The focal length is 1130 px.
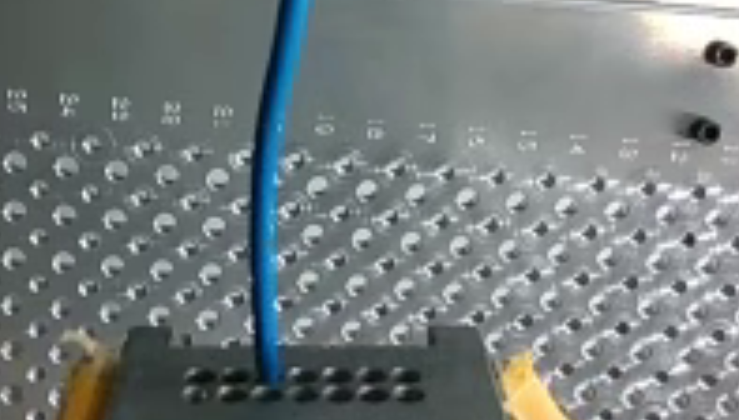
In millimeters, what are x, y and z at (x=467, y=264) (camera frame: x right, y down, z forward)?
(39, 22, 462)

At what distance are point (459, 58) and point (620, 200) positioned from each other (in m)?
0.088

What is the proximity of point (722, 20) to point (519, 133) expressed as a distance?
0.279 ft

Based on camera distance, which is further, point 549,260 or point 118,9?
point 549,260

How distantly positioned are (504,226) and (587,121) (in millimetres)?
52

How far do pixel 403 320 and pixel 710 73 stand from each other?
0.503 feet

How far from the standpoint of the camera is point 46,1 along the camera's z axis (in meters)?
0.420

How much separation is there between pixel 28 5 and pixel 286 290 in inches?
5.93

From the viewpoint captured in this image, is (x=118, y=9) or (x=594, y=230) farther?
(x=594, y=230)

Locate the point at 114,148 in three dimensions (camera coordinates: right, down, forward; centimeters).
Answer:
(-10.0, -2.4, 43.7)

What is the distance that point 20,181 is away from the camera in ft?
1.436

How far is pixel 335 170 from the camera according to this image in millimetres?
446

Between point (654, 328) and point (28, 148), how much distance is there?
0.868 ft

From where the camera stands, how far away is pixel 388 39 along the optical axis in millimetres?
434

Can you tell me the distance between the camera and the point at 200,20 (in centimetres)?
42.6

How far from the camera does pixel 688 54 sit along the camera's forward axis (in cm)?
44.5

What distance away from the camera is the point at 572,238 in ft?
1.516

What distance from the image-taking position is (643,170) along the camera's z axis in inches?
17.96

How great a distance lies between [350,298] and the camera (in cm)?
46.2

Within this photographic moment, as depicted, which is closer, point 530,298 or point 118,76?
point 118,76

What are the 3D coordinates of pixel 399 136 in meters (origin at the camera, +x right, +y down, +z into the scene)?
(0.012, -0.029, 0.445)
